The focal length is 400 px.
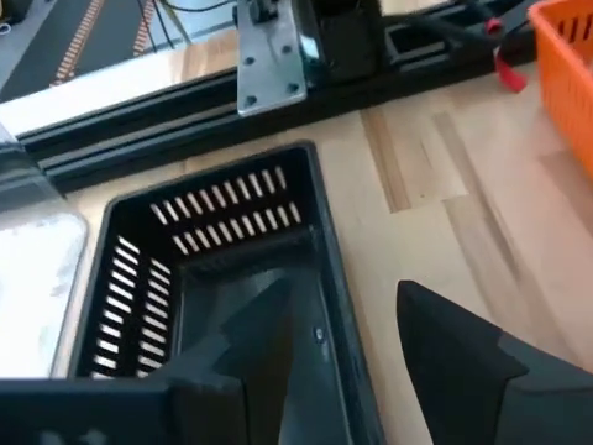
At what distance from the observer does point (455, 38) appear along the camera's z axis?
25.1 centimetres

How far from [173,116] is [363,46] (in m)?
0.158

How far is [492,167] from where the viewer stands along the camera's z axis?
219mm

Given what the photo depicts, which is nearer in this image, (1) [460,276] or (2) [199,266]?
(1) [460,276]

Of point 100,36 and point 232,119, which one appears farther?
point 100,36

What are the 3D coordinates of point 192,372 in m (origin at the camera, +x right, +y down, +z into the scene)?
(-0.015, 0.022, 0.059)

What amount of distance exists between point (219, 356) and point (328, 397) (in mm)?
124

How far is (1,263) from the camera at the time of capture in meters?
0.282

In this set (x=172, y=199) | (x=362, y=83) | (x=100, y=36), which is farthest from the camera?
(x=100, y=36)

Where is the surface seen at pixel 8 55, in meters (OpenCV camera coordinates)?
(-2.089, -1.213, 2.952)

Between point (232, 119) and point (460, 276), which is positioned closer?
point (460, 276)

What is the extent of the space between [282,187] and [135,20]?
9.998 feet

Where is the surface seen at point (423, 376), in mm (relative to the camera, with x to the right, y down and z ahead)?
(28, 34, 86)

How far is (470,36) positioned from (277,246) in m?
0.177

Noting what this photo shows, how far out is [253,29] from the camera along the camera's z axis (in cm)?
33.2

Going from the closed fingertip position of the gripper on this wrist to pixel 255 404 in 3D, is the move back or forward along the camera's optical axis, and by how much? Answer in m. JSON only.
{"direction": "back", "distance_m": 0.046}

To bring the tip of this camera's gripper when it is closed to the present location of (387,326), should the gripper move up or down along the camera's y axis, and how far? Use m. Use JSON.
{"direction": "down", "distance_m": 0.028}

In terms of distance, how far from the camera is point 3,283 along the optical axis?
272 mm

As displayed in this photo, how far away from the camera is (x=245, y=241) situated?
22.9cm

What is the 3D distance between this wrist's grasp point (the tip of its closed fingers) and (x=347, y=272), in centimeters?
9.9

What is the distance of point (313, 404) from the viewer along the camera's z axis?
0.567ft

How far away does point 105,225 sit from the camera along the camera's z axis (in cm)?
19.5

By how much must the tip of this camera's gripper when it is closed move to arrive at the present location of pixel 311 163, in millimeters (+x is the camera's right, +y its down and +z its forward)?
(-7, -47, 78)

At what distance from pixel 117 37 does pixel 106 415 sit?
3.083m

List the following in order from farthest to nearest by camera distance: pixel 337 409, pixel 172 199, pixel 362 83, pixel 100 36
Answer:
pixel 100 36
pixel 362 83
pixel 172 199
pixel 337 409

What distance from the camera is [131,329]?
7.38 inches

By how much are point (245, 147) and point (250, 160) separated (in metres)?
0.093
